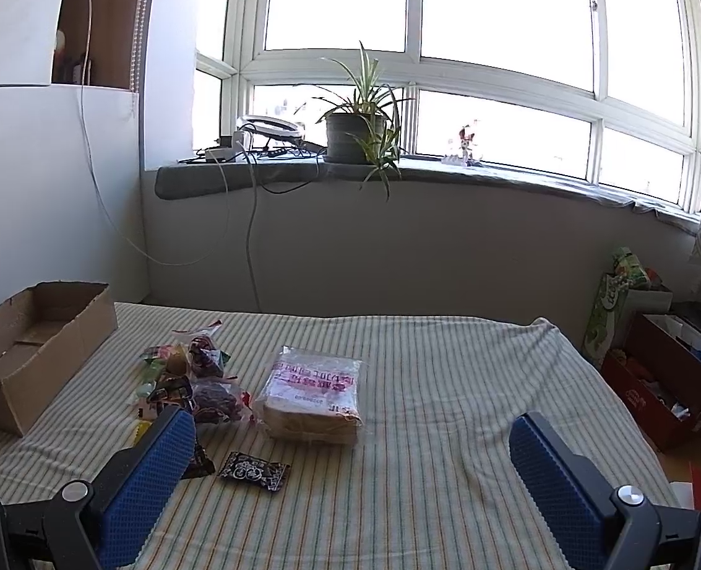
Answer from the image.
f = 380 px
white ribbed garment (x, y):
Not in frame.
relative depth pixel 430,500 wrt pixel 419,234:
-22.5 in.
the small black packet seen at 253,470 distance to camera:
9.8 in.
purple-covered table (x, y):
Can't see any purple-covered table.
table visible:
Yes.
